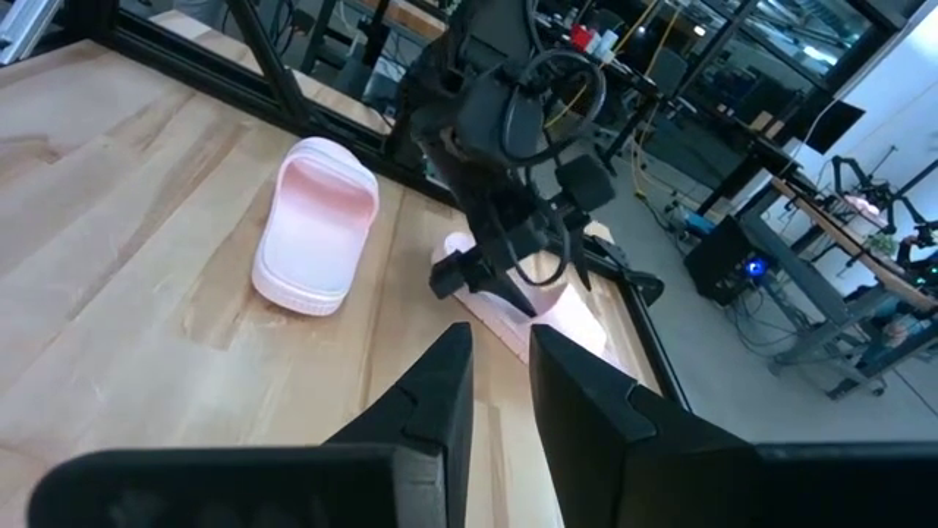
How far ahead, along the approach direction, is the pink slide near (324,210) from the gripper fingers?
about 0.350 m
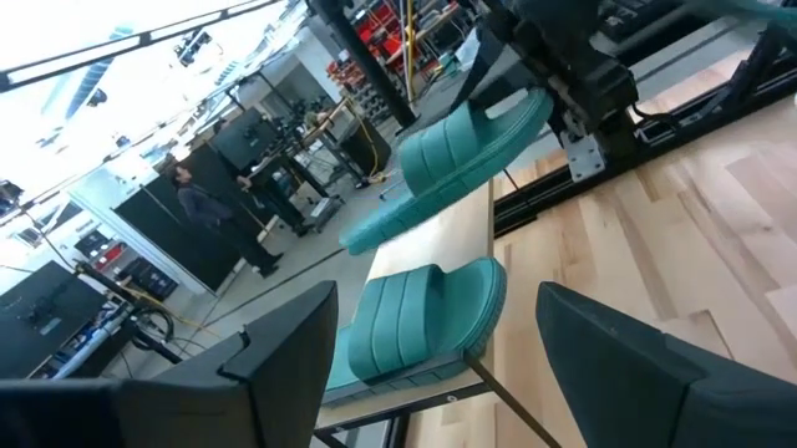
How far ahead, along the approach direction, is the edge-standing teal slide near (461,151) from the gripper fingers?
about 0.232 m
